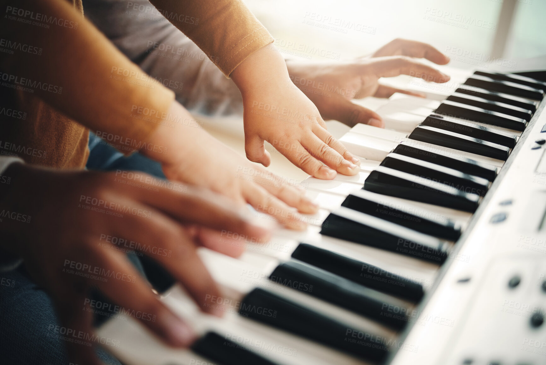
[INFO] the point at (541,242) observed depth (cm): 21
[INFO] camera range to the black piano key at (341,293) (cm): 19
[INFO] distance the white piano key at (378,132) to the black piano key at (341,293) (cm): 19
